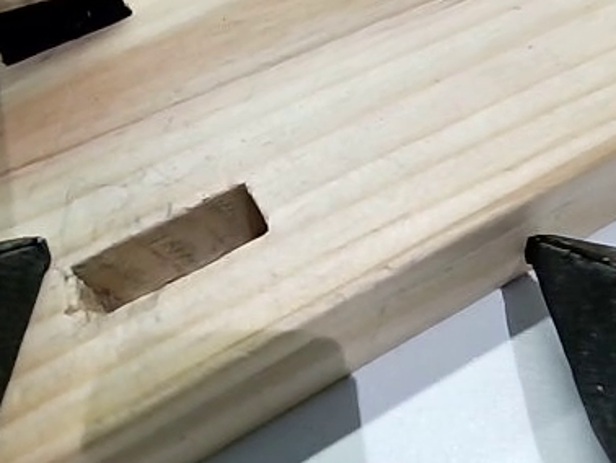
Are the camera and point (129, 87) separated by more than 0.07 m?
Yes.
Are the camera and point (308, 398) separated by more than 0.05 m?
Yes.
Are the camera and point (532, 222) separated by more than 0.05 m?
Yes.
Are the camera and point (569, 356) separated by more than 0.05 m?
Yes.
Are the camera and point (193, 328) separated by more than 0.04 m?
Yes.
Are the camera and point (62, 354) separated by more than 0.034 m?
Yes.
